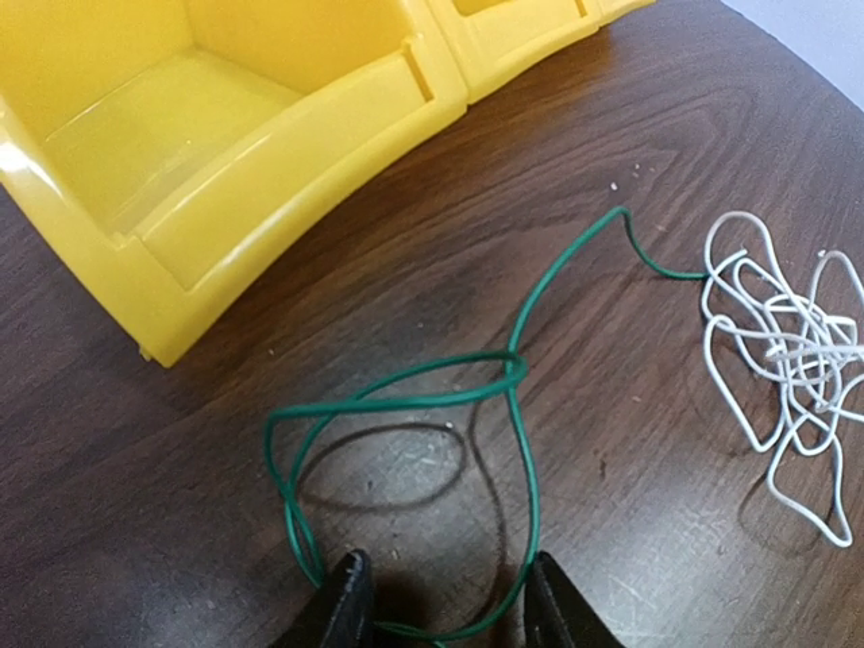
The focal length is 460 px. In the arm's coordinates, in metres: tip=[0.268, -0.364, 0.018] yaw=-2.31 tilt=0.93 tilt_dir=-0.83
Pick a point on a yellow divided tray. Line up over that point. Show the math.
Yellow divided tray: at (181, 135)
Where the gripper would land: (444, 572)
Gap right in the image: about -0.110 m
Gap up in the image: about 0.145 m
Image right, in the arm's axes = (cos(yaw), sin(yaw)) = (cos(-2.31), sin(-2.31)) = (-0.674, -0.739)
Image up, in the arm's axes = (-sin(yaw), cos(yaw)) = (0.739, -0.674)
Move = gap right * image right + gap up * image up = -0.110 * (-0.674, -0.739) + 0.145 * (0.739, -0.674) = (0.181, -0.016) m
Target = tip + move = (0.268, -0.364) + (0.181, -0.016) = (0.449, -0.380) m
Length of the move = sqrt(0.181^2 + (-0.016)^2) = 0.182 m
Lined up to begin with (within 0.02 m)? 0.182 >= 0.02, so no
